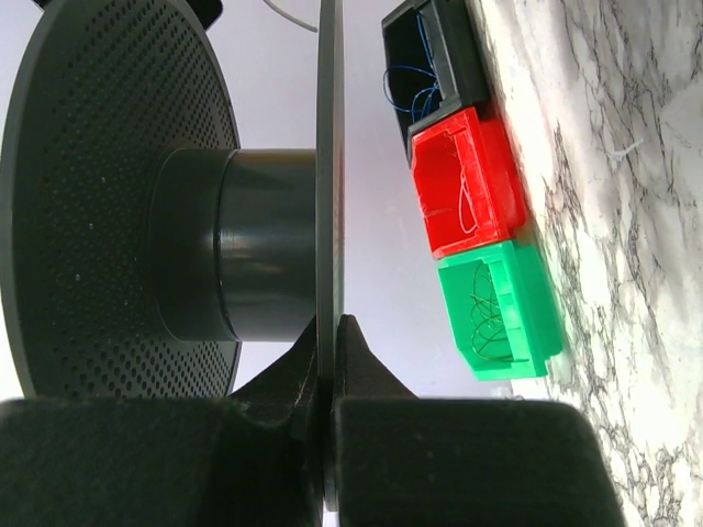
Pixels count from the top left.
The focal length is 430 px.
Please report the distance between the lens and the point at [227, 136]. About 0.213 meters
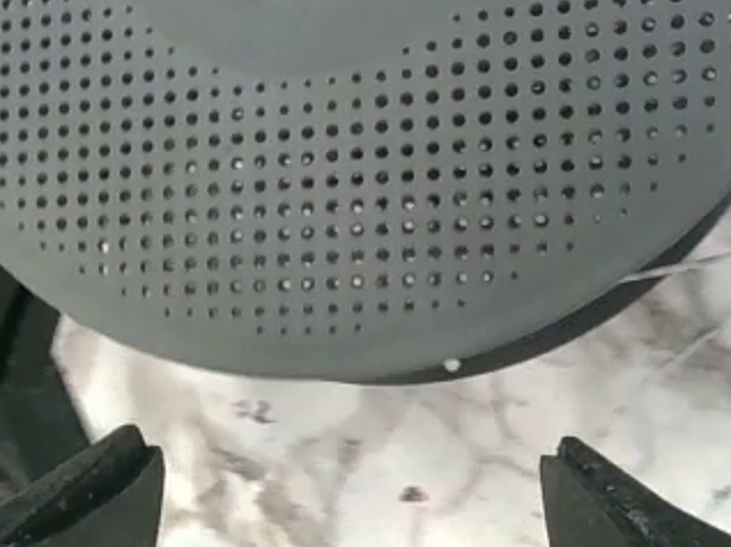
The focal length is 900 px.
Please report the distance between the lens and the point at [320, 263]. About 0.161 meters
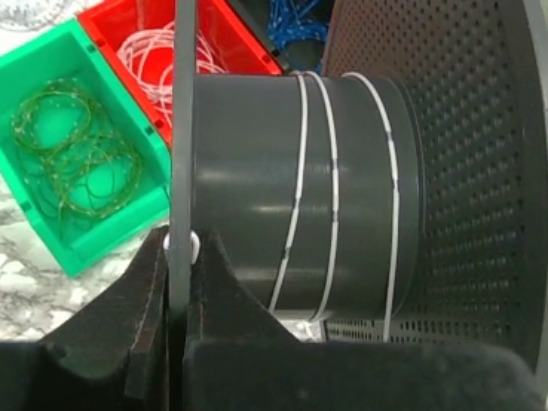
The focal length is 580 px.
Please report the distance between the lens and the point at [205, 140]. About 0.149 meters
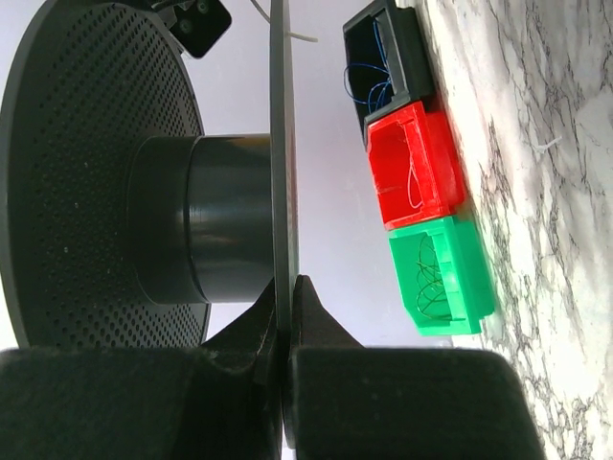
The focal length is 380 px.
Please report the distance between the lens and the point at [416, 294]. About 0.538 meters
